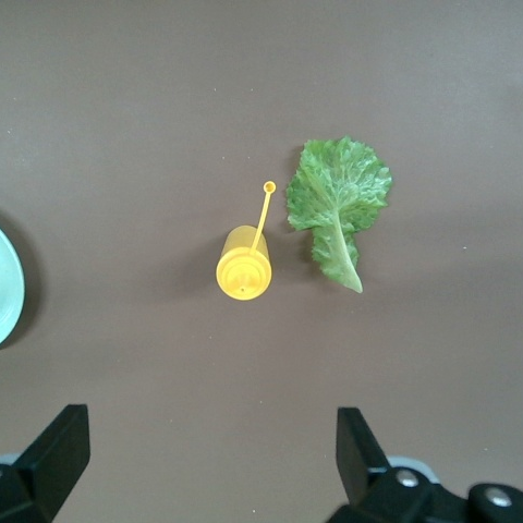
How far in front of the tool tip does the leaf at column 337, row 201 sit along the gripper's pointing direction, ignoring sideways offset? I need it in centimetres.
31.3 cm

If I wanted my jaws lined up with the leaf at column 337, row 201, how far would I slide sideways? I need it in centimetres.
right 11.6 cm

